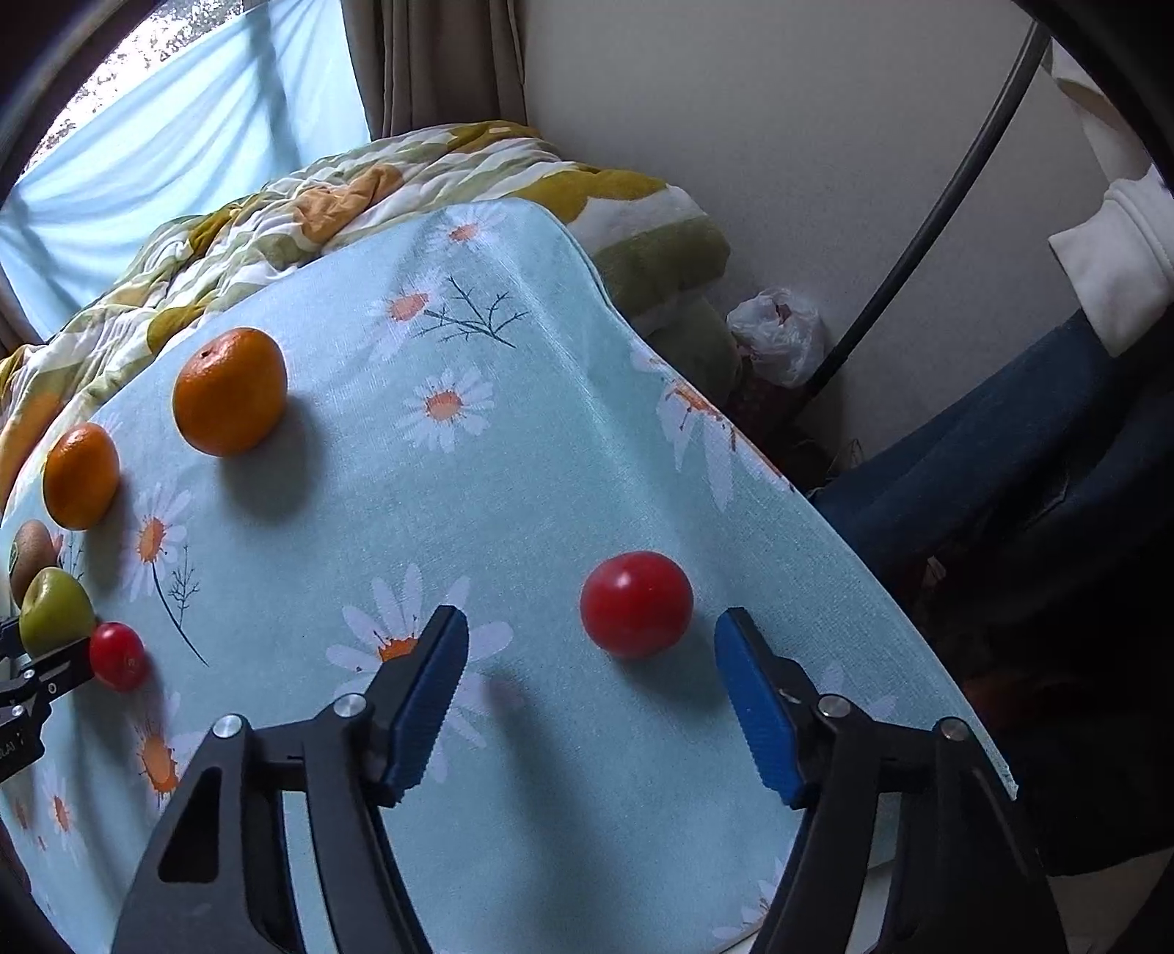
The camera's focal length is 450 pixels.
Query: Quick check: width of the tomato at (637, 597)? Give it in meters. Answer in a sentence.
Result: The real width of the tomato at (637, 597) is roughly 0.030m.
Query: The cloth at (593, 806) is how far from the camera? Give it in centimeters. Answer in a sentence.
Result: The estimated depth of the cloth at (593, 806) from the camera is 11.0cm.
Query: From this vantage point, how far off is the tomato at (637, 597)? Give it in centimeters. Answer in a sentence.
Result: The tomato at (637, 597) appears at a camera distance of 11.0cm.
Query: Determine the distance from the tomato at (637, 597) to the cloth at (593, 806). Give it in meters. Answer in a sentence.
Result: Measured point to point, the tomato at (637, 597) and the cloth at (593, 806) are 0.066m apart.
